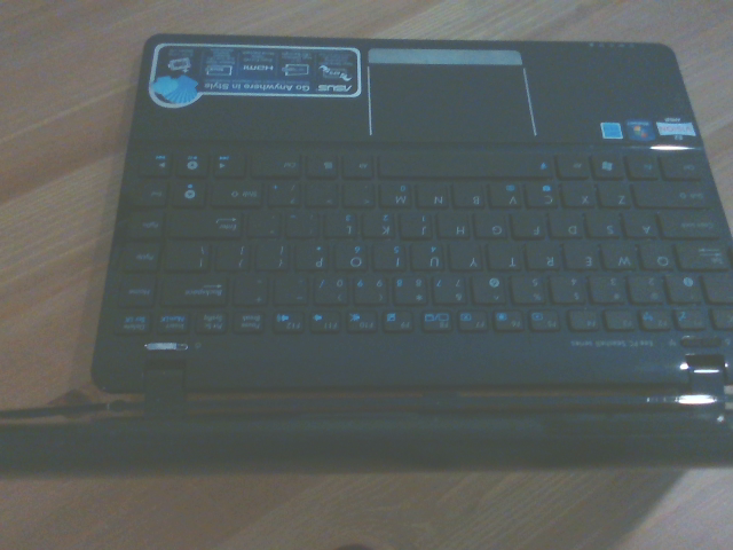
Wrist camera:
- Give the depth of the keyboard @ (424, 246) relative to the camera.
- ~0.324 m.
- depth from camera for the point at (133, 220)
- ~0.321 m.
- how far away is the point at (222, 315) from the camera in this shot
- ~0.305 m.
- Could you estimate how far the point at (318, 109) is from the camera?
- ~0.353 m.
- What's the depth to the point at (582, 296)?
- ~0.318 m.
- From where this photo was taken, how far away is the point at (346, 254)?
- ~0.320 m.
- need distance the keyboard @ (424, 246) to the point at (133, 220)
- ~0.135 m.
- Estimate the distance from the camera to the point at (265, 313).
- ~0.306 m.
